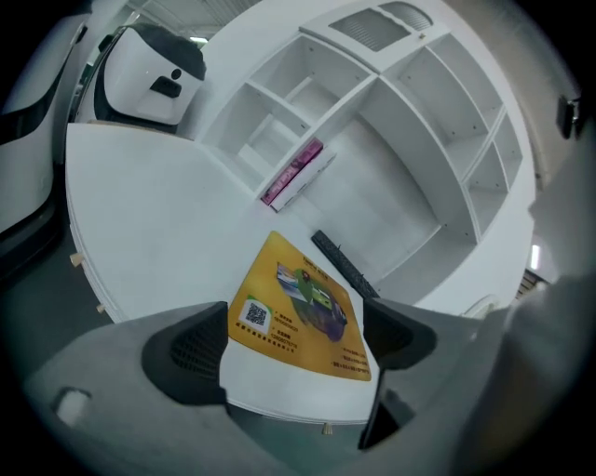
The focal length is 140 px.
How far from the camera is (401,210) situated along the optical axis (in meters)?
0.57

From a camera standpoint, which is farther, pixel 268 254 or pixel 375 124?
pixel 375 124

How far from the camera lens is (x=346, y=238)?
652 millimetres

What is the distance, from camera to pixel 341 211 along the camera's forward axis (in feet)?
2.03

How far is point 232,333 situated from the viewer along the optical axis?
0.343 ft

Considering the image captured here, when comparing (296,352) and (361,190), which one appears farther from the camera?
(361,190)

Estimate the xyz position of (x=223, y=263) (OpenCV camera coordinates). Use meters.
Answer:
(-0.092, 0.032, 0.157)

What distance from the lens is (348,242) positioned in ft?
2.15

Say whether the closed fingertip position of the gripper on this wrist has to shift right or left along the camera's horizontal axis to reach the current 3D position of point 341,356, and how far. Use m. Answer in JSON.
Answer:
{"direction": "right", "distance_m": 0.059}

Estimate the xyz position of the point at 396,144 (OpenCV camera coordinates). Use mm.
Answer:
(382, -364, 427)

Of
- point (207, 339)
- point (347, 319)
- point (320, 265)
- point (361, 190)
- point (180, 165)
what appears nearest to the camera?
point (207, 339)

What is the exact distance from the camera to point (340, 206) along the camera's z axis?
0.61m

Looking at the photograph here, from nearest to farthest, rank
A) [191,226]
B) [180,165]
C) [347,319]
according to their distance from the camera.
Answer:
[191,226] < [180,165] < [347,319]

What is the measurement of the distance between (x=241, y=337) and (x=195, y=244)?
0.11 metres

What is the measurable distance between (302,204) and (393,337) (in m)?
0.57

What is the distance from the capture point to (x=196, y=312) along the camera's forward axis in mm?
68

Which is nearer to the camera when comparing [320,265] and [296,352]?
[296,352]

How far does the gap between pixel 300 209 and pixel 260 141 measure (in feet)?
1.25

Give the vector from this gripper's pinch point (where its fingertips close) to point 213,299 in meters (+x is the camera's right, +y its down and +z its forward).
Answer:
(-0.090, 0.008, 0.008)

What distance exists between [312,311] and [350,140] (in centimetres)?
65.5

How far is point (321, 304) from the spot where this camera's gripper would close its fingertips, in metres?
0.16

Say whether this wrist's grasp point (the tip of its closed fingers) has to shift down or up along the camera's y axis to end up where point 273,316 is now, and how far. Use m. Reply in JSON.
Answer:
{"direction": "down", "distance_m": 0.041}

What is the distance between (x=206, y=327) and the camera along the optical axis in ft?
0.22

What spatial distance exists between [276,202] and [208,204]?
218mm

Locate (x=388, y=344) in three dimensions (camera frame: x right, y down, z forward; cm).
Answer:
(5.2, 6.2, 6.1)

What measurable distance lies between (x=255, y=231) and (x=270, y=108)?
443 mm

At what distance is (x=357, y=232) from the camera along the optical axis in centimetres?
63.7
